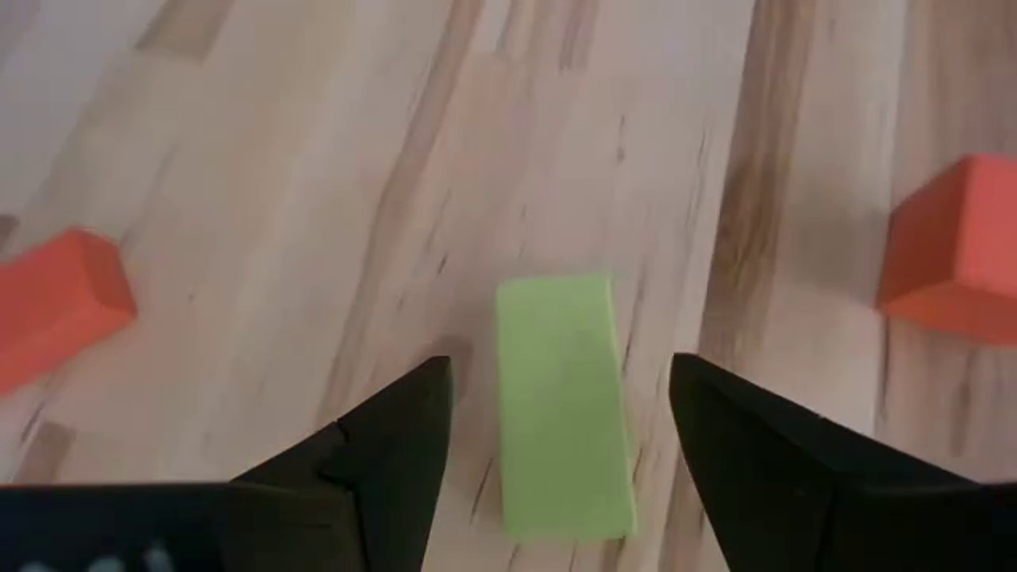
Question: how long is the green block at pixel 555,404 actually, not in the image
Measure in cm. Digits only.
Answer: 6.1

Question: Is the width of the green block at pixel 555,404 above 5 cm? Reply YES or NO.
Answer: NO

Question: Compute the depth of the green block at pixel 555,404 in camera coordinates. Measure in cm. Digits only.
Answer: 12.1

